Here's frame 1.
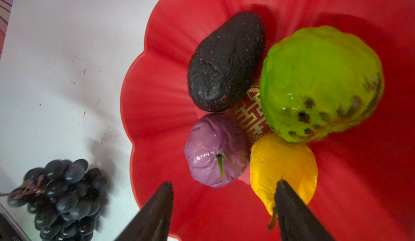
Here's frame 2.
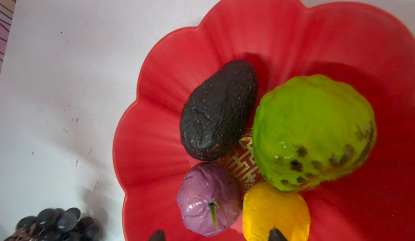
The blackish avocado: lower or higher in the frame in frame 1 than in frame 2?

higher

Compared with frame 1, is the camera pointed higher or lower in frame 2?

higher

